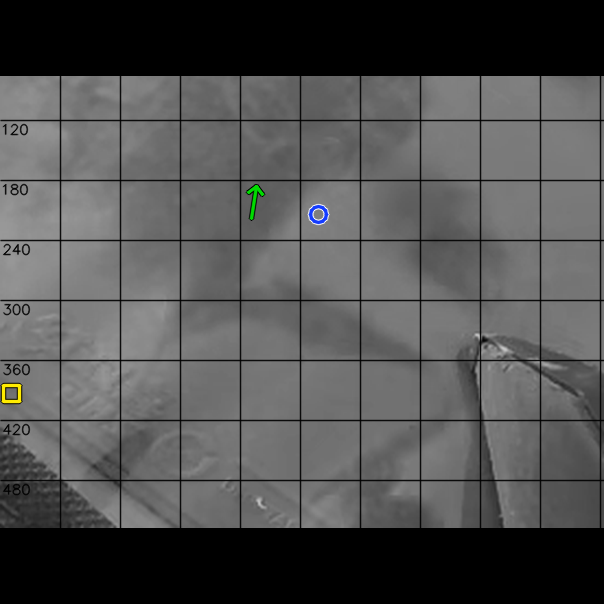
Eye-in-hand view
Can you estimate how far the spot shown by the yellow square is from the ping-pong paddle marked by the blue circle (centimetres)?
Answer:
5.5 centimetres or so.
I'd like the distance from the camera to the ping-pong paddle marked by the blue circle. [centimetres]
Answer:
13.7 centimetres from the camera.
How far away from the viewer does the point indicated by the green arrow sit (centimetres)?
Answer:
I'd estimate 13.8 centimetres.
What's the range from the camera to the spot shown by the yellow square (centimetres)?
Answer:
Looks like 12.4 centimetres.
